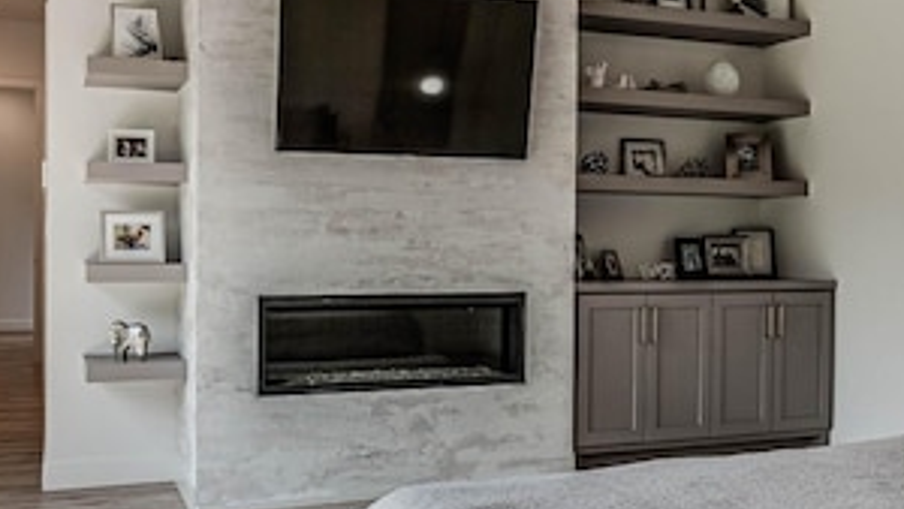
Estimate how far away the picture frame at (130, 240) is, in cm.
383.6
